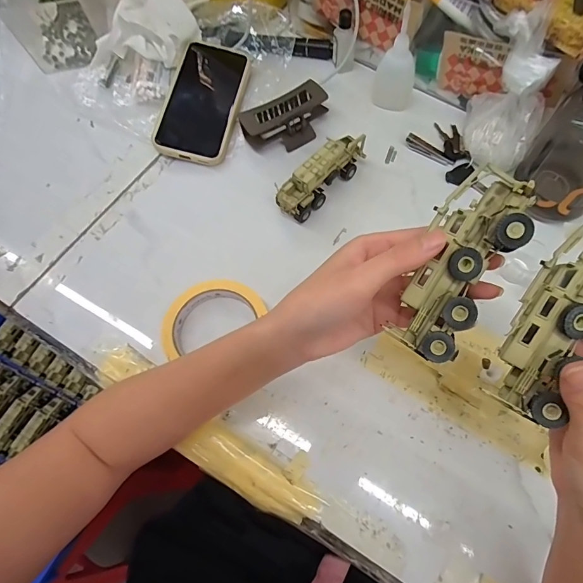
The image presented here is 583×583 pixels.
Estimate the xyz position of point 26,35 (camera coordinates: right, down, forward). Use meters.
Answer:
(-0.324, -0.314, 0.532)

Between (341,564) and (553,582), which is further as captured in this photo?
(341,564)

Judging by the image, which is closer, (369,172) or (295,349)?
(295,349)

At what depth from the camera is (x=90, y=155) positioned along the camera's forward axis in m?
0.466

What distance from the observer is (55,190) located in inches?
17.95

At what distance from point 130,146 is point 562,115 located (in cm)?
45.4

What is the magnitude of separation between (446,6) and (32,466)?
56.6cm

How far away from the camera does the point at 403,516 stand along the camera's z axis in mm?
294

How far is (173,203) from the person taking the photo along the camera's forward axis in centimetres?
43.7

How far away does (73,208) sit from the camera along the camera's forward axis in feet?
1.443

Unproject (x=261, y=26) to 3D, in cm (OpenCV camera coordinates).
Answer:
(-3.2, -32.4, 49.7)

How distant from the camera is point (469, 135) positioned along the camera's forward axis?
414mm

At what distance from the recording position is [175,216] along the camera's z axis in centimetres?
43.0

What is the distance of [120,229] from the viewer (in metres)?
0.433

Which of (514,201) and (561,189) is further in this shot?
(561,189)

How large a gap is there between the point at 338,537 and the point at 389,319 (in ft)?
0.633

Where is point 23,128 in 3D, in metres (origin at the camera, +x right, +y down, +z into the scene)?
(-0.310, -0.188, 0.495)

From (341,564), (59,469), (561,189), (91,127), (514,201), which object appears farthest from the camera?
(91,127)

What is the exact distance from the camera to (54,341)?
0.392m

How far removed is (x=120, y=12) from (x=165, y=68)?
0.083 m

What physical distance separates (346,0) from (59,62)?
0.373 metres

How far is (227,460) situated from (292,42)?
48.3 centimetres

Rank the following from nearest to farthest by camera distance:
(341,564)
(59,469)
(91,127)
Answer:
1. (59,469)
2. (341,564)
3. (91,127)
